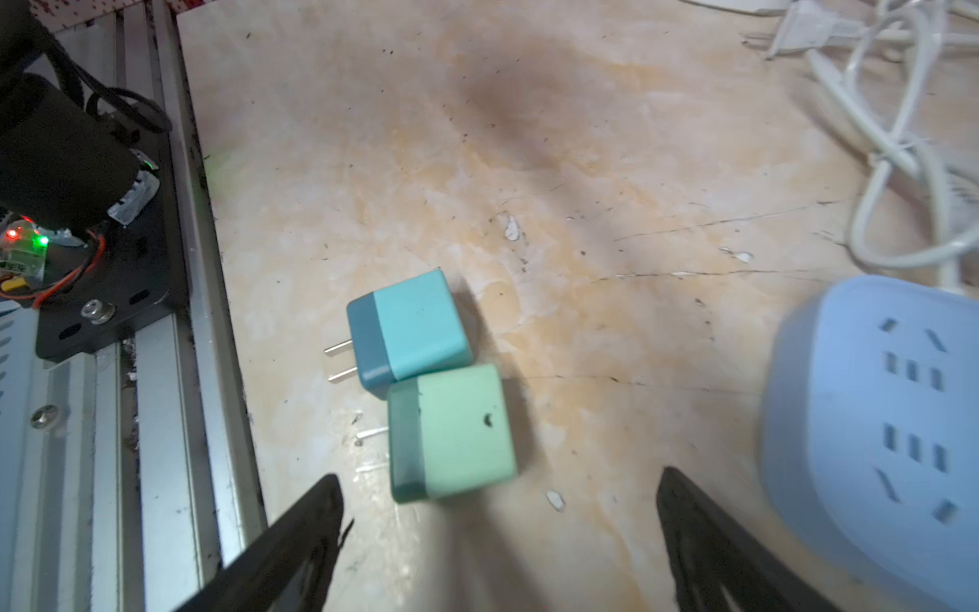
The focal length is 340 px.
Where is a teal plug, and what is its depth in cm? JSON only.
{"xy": [406, 340], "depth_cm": 14.1}
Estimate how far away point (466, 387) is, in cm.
13.1
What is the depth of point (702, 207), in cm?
18.9
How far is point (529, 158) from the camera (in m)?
0.218
